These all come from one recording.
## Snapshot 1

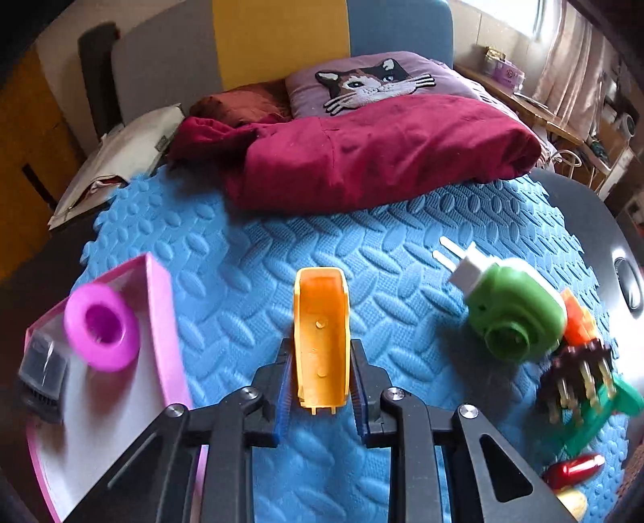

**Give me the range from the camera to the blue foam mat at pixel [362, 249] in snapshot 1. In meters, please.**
0.161 metres

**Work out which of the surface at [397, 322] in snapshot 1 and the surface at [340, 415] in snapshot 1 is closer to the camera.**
the surface at [340, 415] in snapshot 1

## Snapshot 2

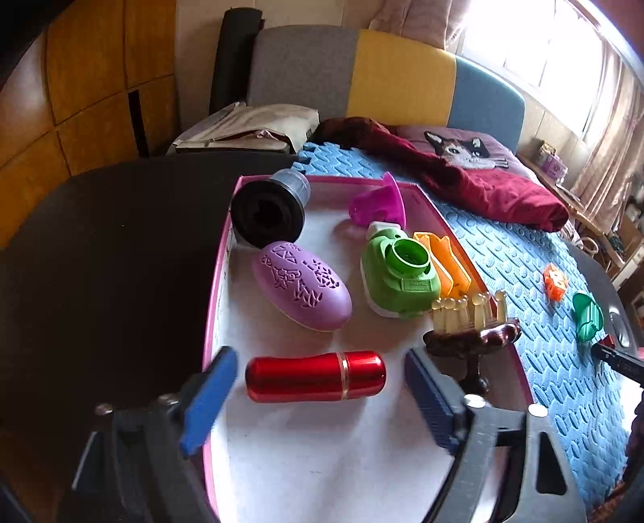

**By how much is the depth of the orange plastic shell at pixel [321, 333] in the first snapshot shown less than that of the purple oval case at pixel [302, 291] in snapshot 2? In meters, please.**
0.031 metres

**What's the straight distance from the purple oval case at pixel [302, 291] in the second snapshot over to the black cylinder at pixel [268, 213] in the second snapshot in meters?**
0.070 metres

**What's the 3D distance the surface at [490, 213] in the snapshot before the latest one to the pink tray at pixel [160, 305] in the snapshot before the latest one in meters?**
0.265 metres

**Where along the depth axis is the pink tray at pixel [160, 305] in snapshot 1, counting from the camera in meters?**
0.120 metres

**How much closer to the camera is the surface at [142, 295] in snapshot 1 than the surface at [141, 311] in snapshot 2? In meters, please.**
0.032 metres

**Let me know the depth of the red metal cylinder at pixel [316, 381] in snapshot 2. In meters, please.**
0.112 metres

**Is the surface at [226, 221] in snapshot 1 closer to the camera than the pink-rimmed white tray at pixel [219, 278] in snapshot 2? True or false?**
false

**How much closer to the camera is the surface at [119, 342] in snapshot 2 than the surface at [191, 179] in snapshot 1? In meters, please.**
0.063 metres

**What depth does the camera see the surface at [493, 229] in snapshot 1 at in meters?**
0.172 metres

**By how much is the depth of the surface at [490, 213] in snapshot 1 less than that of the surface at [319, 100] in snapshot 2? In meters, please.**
0.523 metres

